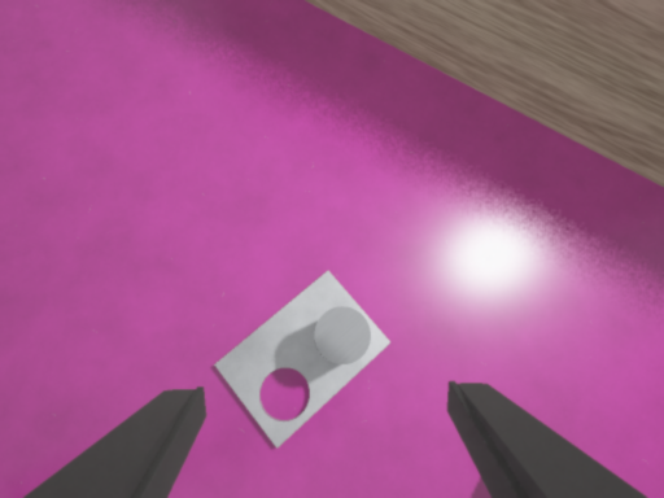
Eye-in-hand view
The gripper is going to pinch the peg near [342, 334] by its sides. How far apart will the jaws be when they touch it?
0.047 m

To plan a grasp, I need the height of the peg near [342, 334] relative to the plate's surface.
0.053 m

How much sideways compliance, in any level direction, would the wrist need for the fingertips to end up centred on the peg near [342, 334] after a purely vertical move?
0.032 m

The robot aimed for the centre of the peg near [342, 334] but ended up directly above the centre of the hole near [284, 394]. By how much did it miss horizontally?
0.071 m

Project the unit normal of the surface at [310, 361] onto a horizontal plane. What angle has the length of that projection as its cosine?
90 deg

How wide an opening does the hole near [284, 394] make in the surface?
0.047 m

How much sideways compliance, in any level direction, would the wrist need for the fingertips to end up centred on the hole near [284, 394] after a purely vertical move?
0.039 m

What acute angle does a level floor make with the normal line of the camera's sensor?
74 deg

